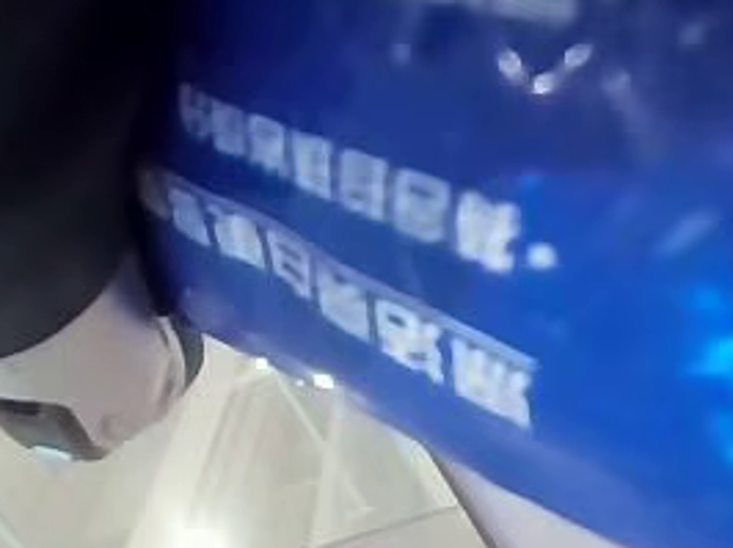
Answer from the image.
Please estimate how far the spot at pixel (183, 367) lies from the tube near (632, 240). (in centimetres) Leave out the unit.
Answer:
5.8
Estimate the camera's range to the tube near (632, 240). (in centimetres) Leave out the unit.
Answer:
5.3
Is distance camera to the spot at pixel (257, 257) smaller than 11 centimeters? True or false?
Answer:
True
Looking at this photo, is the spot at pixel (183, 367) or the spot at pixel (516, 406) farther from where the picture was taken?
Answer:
spot at pixel (183, 367)
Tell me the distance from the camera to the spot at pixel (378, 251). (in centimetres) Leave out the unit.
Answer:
6.4
